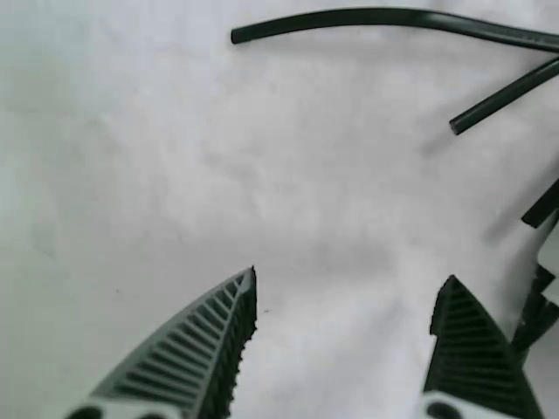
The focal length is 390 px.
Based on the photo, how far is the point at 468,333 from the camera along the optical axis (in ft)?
0.310

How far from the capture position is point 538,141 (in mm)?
121

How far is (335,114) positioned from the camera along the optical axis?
0.414ft

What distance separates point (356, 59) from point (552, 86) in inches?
2.32

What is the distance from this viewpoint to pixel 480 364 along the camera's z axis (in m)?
0.086

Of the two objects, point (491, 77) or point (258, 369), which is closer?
point (491, 77)

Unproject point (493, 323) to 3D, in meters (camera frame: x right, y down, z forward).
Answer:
(0.052, 0.027, 0.096)

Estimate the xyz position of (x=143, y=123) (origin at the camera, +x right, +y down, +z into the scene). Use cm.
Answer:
(-4.6, -2.9, 13.3)

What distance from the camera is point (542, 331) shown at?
124mm

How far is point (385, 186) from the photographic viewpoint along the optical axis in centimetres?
12.8

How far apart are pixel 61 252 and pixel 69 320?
26 millimetres

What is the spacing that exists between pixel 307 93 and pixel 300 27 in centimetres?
1.9

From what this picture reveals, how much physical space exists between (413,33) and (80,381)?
16.9 cm

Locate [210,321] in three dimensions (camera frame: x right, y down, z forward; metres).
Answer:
(-0.017, 0.028, 0.098)

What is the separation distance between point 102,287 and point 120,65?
0.256 feet

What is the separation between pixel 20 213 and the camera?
0.469 ft

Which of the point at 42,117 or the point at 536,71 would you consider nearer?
the point at 536,71

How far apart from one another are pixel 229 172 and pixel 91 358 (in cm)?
8.9

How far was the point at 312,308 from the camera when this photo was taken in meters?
0.137

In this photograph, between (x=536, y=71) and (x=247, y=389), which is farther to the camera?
(x=247, y=389)

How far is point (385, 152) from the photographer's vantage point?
0.126 meters
